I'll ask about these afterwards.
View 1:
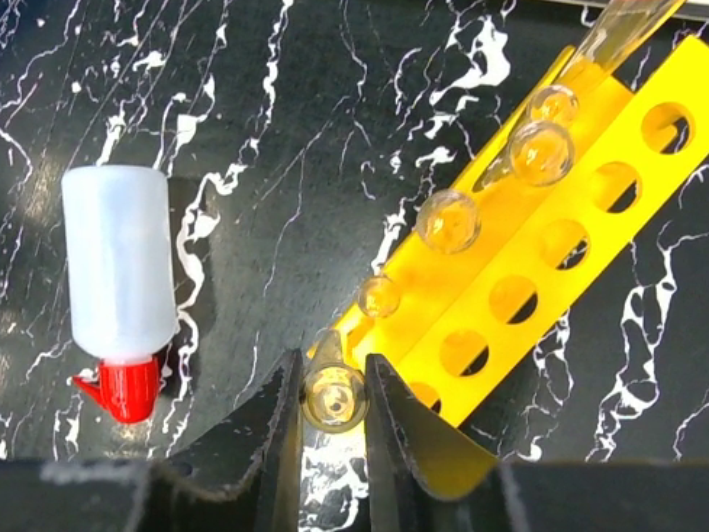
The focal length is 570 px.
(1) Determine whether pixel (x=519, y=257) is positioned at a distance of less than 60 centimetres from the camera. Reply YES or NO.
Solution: YES
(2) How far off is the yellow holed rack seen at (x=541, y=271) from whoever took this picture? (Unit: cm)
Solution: ~24.6 centimetres
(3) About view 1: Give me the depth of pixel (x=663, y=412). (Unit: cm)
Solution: ~33.0 centimetres
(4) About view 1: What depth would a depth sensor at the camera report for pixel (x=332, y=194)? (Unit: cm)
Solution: ~34.9 centimetres
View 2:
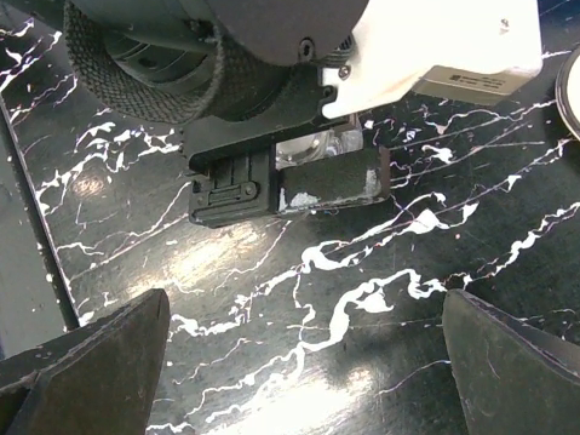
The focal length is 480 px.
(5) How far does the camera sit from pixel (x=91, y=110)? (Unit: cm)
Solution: ~39.9 centimetres
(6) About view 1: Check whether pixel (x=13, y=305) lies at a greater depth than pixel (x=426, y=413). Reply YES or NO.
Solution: YES
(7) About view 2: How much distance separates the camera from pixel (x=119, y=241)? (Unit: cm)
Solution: ~36.3 centimetres
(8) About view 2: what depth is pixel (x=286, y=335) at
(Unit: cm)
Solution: ~31.5 centimetres
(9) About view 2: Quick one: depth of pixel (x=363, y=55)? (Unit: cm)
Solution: ~16.8 centimetres
